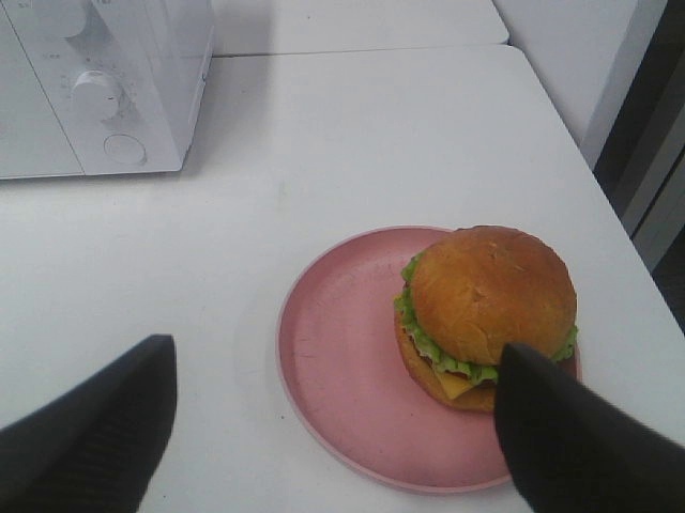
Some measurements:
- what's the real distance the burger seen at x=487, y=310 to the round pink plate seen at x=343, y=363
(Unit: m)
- Roughly 0.125 m.
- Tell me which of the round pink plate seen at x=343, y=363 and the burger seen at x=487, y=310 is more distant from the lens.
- The round pink plate.
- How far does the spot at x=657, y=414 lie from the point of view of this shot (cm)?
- Roughly 36.4 cm.
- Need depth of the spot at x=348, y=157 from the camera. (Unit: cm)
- Roughly 55.1 cm.
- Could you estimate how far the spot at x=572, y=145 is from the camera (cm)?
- Roughly 55.4 cm.
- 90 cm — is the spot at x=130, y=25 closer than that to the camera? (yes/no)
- Yes.
